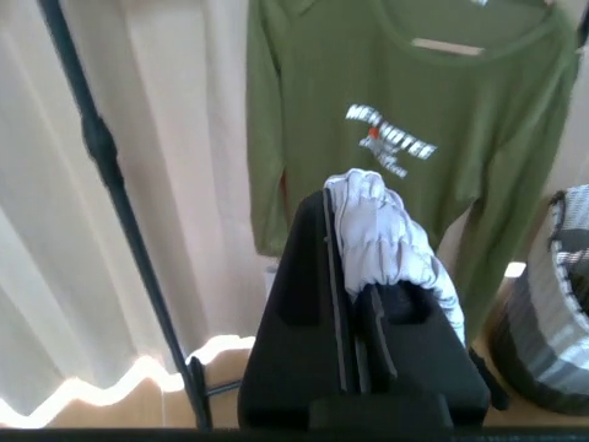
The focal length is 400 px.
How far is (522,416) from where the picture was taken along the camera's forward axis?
99.4 centimetres

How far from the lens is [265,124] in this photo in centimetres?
67.3

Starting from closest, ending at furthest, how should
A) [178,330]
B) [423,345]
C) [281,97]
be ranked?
1. [423,345]
2. [281,97]
3. [178,330]

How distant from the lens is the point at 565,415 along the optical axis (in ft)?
3.221

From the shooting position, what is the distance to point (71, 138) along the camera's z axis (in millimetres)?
648

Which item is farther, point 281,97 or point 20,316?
point 20,316

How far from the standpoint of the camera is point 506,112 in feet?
1.595

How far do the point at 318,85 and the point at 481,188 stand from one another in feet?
0.915

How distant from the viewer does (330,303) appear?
0.087m

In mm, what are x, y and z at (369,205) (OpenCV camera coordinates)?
(21, -4, 108)

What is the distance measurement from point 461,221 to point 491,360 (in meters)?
0.681

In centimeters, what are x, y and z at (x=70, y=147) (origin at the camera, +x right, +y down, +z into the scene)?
(-36.8, -12.0, 67.1)

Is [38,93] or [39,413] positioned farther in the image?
[39,413]

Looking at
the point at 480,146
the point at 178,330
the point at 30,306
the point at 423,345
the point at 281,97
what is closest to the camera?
the point at 423,345

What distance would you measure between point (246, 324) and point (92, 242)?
482 millimetres

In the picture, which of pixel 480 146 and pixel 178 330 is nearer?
pixel 480 146

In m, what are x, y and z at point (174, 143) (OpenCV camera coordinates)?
(-0.223, -0.147, 0.761)

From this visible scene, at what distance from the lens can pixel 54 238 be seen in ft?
2.497

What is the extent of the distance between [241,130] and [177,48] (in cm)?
16.3

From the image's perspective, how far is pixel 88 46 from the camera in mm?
577

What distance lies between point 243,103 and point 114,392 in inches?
35.34

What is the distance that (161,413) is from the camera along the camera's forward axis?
1.079 metres
